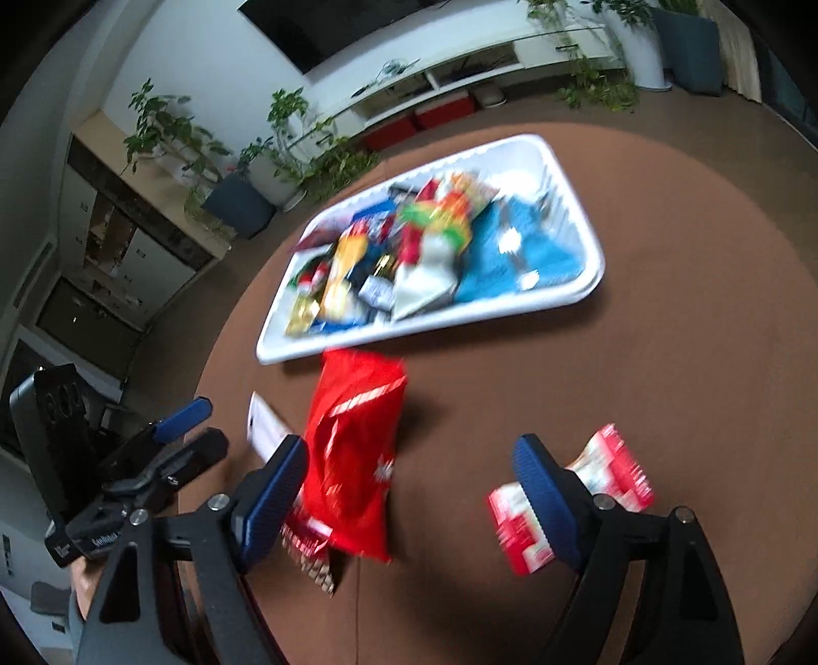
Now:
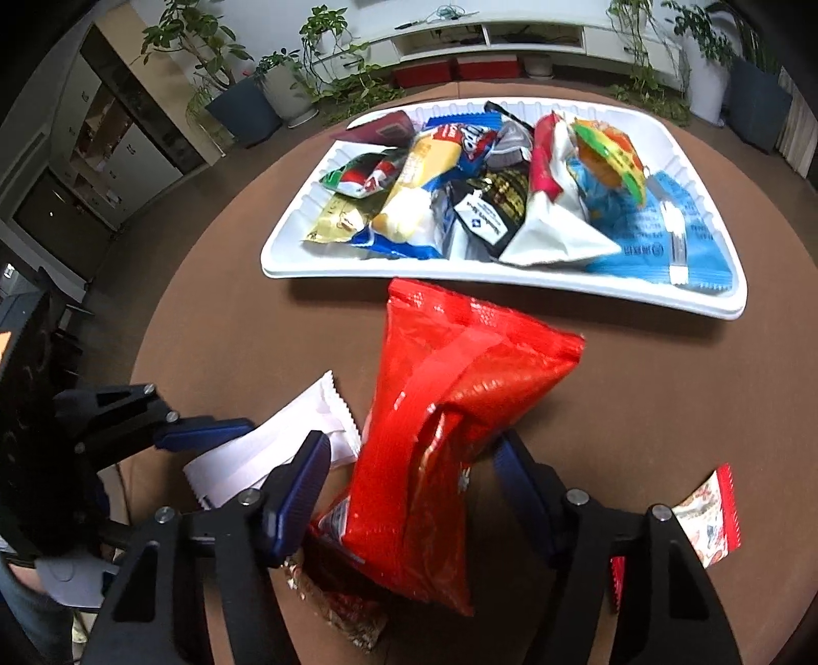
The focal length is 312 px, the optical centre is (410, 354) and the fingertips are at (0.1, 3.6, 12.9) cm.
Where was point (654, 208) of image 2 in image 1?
[492, 237]
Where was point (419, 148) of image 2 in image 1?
[340, 247]
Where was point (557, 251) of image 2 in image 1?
[417, 303]
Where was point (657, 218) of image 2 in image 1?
[495, 244]
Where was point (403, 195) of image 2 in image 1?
[332, 289]
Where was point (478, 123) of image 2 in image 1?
[383, 210]
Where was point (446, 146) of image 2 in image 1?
[355, 242]
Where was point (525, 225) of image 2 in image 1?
[395, 292]
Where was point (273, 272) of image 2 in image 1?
[265, 360]
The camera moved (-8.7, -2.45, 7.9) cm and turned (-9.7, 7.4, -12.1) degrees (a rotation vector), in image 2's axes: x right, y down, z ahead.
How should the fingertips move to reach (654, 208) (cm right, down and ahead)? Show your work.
Same point in image 1: (492, 237)
Lens distortion: too large to triangulate
Depth by eye ≈ 12.5 cm
Right of the camera ≈ 14.2 cm
Down from the camera ≈ -8.5 cm
From the fingertips = (right, down, depth) - fingertips = (14.2, -8.5, 12.5) - (0.1, 3.6, 12.9) = (14.1, -12.1, -0.4) cm
Is that point where the fingertips would close? no
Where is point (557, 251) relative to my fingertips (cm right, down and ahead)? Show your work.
Same point in image 1: (417, 303)
Lens distortion: too large to triangulate
Depth by eye ≈ 13.9 cm
Right of the camera ≈ 7.4 cm
Down from the camera ≈ -5.2 cm
From the fingertips = (right, down, depth) - fingertips = (7.4, -5.2, 13.9) - (0.1, 3.6, 12.9) = (7.3, -8.8, 1.0) cm
Is that point where the fingertips would close? no
